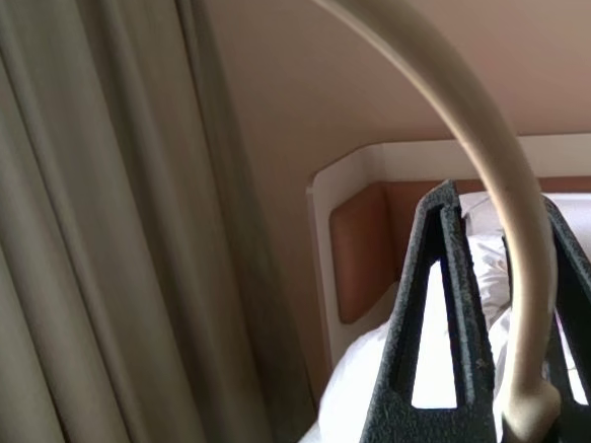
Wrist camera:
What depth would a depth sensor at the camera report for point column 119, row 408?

around 5.9 ft

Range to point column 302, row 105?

around 6.4 ft

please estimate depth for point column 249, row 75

around 6.6 ft

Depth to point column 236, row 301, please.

around 7.1 ft

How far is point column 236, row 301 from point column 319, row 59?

around 2.6 ft

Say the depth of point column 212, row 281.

around 6.8 ft

